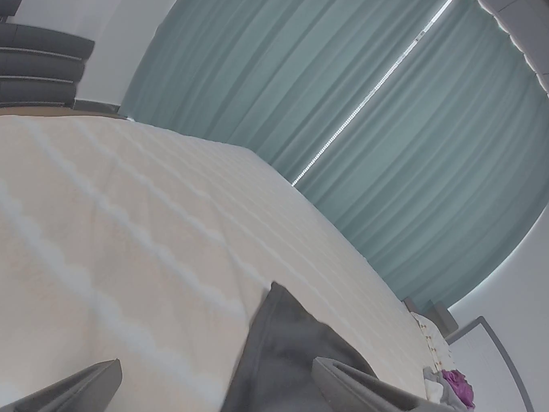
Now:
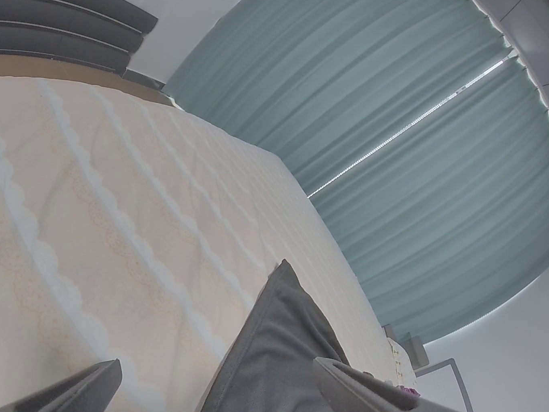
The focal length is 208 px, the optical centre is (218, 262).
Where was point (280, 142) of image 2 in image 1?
[249, 134]
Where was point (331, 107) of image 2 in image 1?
[294, 85]
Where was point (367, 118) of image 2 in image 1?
[334, 87]
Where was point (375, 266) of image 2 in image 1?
[380, 240]
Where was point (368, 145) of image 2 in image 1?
[342, 115]
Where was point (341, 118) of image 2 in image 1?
[306, 93]
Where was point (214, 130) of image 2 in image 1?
[157, 131]
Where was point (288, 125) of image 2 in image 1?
[253, 115]
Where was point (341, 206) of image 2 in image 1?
[329, 186]
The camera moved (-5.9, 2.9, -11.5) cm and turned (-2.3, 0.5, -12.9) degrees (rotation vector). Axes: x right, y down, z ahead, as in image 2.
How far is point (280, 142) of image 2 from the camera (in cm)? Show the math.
In image 1: (249, 134)
Lens distortion: too large to triangulate
Estimated depth ~ 136.3 cm
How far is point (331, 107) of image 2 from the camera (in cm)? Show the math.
In image 1: (294, 85)
Lens distortion: too large to triangulate
Estimated depth ~ 110.5 cm
